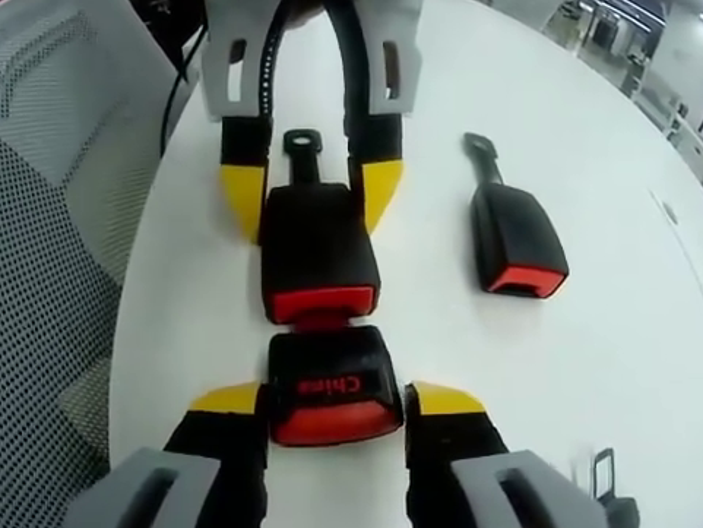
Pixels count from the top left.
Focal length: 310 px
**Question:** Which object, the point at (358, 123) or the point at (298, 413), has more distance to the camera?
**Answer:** The point at (358, 123)

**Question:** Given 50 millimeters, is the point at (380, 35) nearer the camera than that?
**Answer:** No

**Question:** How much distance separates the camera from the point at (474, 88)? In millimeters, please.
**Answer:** 324 millimeters

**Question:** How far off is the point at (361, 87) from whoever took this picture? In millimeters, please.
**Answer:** 123 millimeters

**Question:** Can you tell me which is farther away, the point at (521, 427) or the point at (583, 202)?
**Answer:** The point at (583, 202)

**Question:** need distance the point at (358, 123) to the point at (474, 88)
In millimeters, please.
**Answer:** 291 millimeters

